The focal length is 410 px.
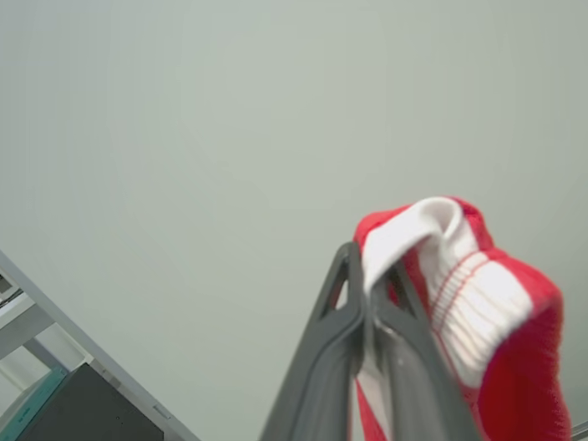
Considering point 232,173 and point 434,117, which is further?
point 232,173

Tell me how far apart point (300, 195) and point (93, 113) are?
26.7 cm

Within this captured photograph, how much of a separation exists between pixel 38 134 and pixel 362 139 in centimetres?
40.2

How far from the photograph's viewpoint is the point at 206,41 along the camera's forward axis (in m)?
0.496

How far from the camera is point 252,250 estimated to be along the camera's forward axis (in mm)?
579

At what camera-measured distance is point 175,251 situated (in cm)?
59.7

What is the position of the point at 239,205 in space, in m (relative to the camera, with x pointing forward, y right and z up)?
(0.560, -0.068, 0.020)

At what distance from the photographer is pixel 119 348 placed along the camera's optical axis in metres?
0.665

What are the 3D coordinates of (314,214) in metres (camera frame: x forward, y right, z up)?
(0.548, 0.029, 0.008)

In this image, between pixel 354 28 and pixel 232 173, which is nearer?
pixel 354 28

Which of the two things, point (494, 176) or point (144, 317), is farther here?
point (144, 317)

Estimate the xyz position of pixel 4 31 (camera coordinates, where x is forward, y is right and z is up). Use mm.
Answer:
(524, -327, 217)

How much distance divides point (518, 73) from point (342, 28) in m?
0.215

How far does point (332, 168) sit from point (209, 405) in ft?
1.417

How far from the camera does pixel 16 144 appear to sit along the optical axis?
1.889 ft

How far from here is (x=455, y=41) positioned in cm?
44.8

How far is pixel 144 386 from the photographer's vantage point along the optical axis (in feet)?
2.229

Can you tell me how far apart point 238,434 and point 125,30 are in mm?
606

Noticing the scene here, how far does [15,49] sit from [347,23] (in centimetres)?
38.6

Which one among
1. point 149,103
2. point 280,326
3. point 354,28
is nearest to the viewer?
point 354,28

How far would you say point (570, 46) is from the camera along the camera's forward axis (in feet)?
1.389

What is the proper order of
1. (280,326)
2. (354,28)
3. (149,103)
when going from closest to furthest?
(354,28) → (149,103) → (280,326)

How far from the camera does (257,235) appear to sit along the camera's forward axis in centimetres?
57.0
